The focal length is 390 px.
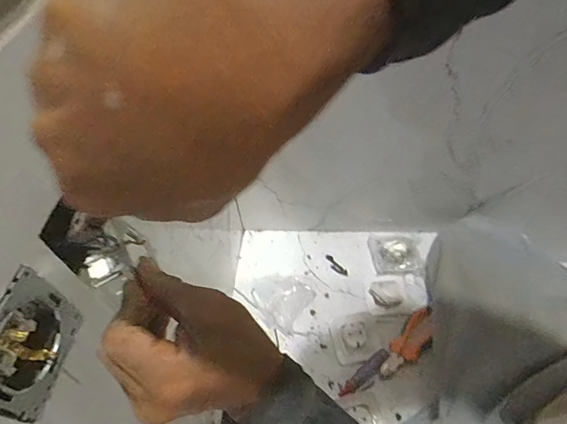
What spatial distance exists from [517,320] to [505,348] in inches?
1.88

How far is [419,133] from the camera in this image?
67.1cm

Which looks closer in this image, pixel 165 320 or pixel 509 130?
pixel 165 320

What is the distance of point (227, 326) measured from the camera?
275mm

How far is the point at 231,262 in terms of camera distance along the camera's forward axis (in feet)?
2.692

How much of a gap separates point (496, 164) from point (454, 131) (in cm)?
10.8

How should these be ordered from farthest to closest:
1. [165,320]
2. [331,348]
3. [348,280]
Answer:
[348,280] > [331,348] > [165,320]

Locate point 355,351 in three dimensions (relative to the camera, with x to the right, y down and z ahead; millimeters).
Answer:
(126, 244, 691)

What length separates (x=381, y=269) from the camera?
0.781m

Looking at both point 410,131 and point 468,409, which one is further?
point 410,131

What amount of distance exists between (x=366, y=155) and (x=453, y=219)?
0.230 metres

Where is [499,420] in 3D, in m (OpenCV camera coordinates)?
(0.257, 0.248, 0.469)

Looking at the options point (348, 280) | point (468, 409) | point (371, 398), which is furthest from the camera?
point (348, 280)

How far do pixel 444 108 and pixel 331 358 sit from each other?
18.00 inches

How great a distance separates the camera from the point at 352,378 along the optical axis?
0.652 meters

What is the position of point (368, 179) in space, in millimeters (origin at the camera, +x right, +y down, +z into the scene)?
(167, -64, 775)

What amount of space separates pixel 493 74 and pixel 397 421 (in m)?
0.536

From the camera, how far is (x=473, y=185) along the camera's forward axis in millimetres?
727

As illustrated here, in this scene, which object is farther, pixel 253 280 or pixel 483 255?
pixel 253 280

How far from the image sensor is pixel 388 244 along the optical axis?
0.782 metres

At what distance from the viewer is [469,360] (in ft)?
2.003

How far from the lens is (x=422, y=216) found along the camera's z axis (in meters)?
0.807

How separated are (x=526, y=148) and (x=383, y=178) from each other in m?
0.238
